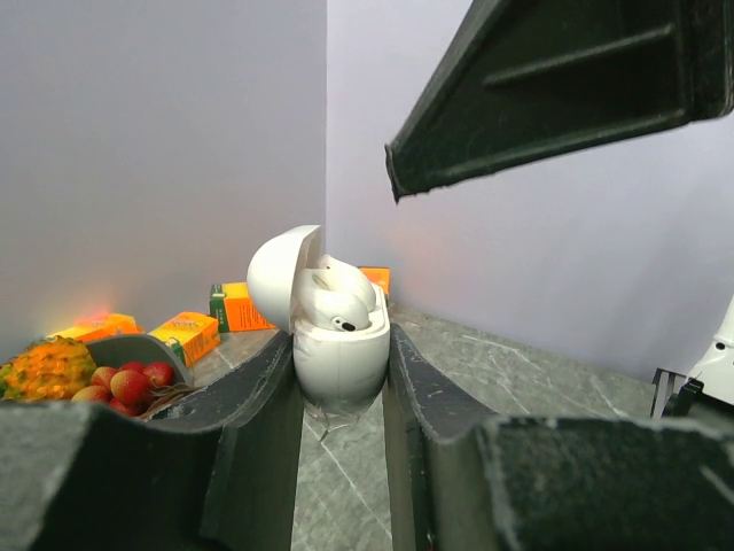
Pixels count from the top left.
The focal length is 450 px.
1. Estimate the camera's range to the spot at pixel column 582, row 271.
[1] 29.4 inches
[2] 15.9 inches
1
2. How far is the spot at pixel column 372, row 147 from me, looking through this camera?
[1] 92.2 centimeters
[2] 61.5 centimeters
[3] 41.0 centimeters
1
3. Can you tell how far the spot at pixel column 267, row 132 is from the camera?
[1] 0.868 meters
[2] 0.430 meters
1
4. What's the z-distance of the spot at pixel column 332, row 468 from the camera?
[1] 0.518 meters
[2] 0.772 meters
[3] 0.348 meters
1
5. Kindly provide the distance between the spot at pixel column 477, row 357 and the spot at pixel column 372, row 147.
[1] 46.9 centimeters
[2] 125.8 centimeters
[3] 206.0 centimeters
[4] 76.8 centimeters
1
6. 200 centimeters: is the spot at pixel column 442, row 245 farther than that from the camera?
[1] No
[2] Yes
1
